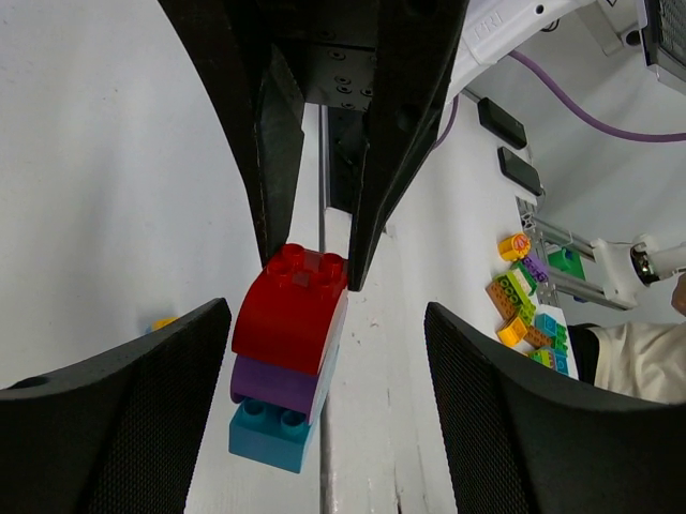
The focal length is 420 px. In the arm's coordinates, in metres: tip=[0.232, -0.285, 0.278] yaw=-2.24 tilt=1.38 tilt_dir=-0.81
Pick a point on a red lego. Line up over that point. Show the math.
Red lego: at (292, 315)
Spot straight below the gripper: (324, 309)
Error right in the picture ≈ -0.013 m
Error up in the picture ≈ -0.004 m
Picture right, in the arm's axes = (cos(yaw), sin(yaw)) = (cos(-2.24), sin(-2.24)) = (-0.620, -0.784)
Picture up, in the arm's axes = (-sin(yaw), cos(yaw)) = (0.784, -0.620)
Move = error right × picture right + error up × picture up = -0.013 × (-0.620, -0.784) + (-0.004) × (0.784, -0.620) = (0.005, 0.013) m
Goal = tip + move = (0.232, -0.285) + (0.005, 0.013) = (0.237, -0.272) m
Distance to move = √(0.005² + 0.013²) = 0.014 m
Lined up to begin with (within 0.02 m)? 0.014 < 0.02, so yes
